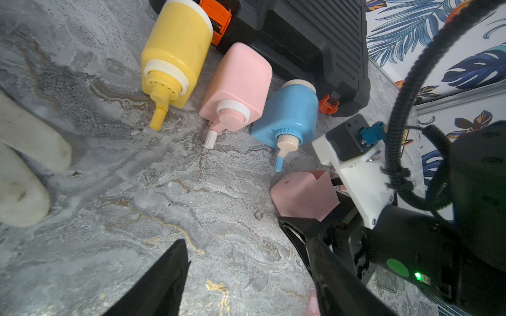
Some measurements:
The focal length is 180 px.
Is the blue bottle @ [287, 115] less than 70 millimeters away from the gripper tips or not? No
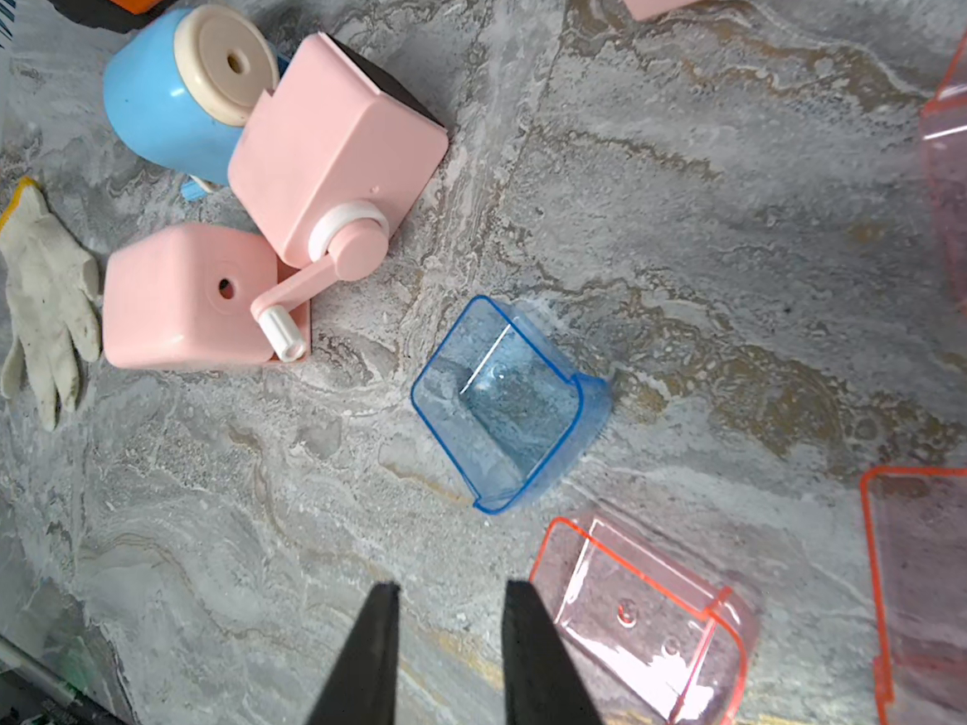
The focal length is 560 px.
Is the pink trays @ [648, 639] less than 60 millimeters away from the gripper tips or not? No
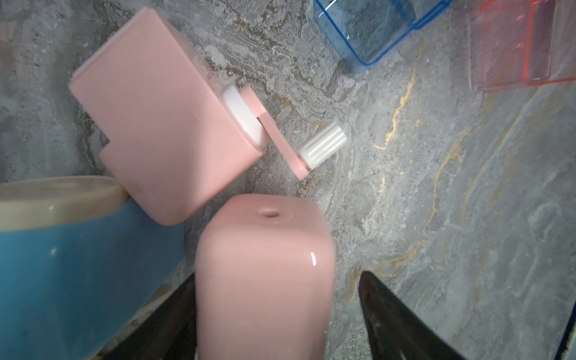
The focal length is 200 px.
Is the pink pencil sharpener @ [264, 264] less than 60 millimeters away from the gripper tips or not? Yes
